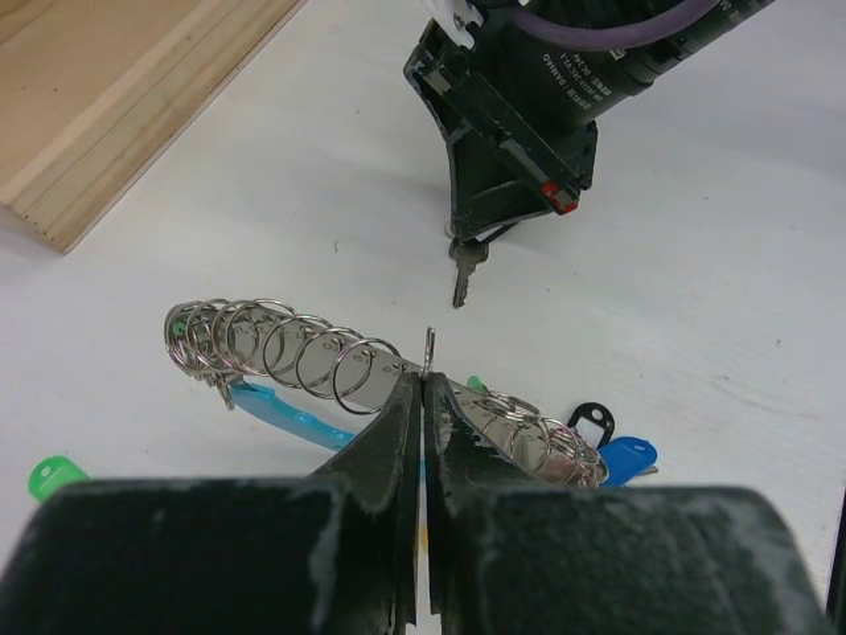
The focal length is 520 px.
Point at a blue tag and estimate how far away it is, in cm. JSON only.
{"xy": [627, 455], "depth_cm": 25.1}
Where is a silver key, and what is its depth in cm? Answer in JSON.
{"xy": [468, 254], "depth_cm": 32.2}
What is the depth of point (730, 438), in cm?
26.2
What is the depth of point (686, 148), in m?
0.356
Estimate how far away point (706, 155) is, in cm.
35.2
